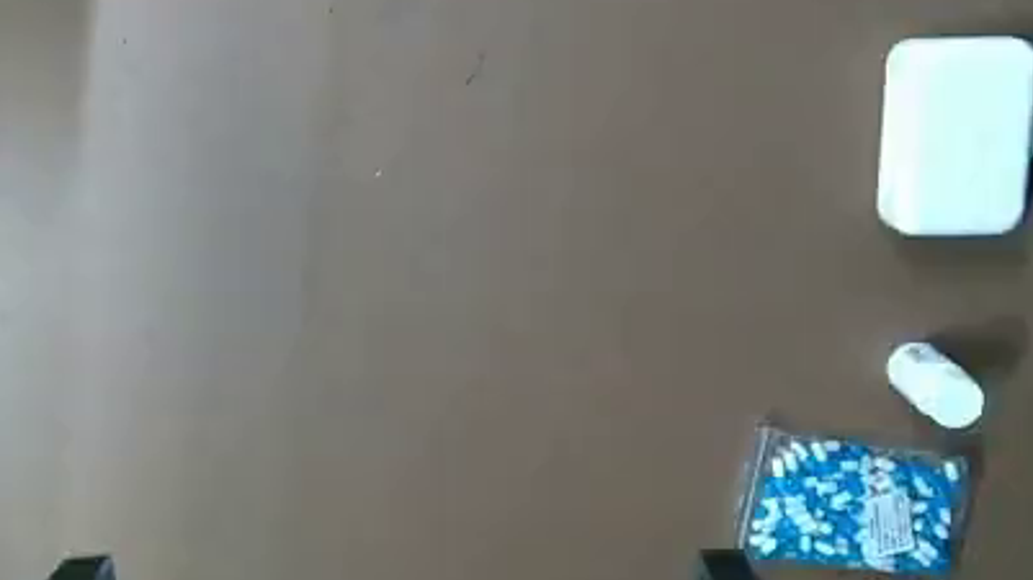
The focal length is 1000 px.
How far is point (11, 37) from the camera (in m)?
0.548
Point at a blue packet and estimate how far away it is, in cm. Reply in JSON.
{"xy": [835, 503], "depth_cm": 61.0}
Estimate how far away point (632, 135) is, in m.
0.567
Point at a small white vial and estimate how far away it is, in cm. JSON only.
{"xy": [926, 377], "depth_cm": 56.6}
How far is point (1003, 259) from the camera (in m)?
0.587
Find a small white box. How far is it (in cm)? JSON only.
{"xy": [962, 132], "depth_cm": 53.4}
